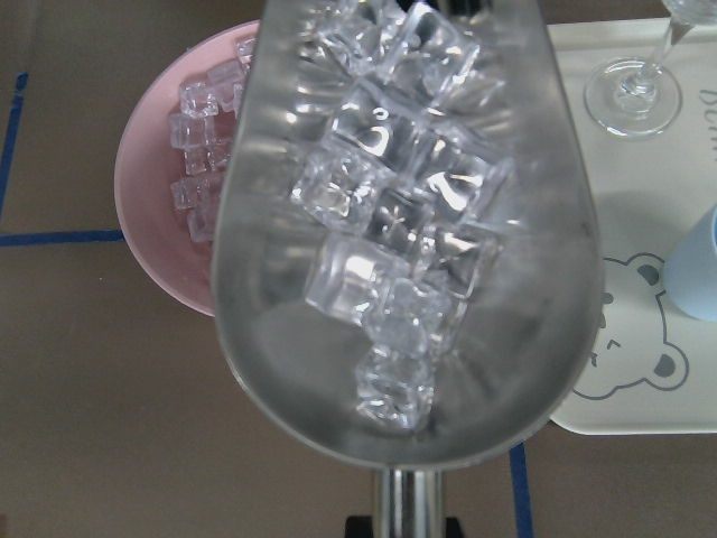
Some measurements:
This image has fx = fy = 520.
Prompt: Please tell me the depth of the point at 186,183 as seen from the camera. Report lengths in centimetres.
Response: 35.0

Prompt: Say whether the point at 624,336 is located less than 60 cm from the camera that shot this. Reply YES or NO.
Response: YES

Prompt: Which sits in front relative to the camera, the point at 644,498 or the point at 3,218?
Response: point at 644,498

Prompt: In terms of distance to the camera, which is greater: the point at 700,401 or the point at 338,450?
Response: point at 700,401

